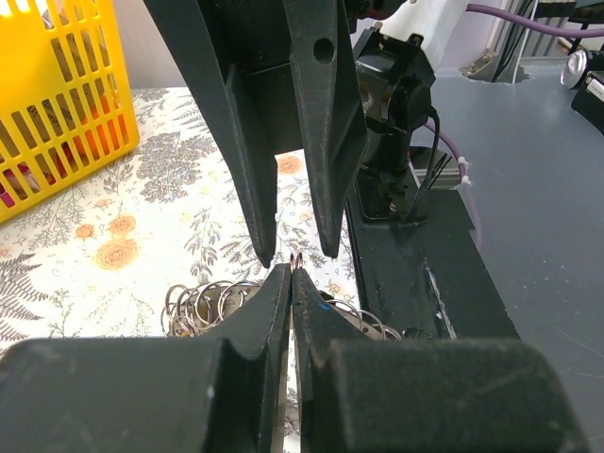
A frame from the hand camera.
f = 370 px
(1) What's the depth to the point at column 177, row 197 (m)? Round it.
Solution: 0.43 m
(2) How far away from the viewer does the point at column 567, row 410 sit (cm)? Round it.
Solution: 3 cm
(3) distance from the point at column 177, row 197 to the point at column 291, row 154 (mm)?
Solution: 154 mm
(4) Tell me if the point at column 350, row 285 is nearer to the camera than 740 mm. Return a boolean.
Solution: true
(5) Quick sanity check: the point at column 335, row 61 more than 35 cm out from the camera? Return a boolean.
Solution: false
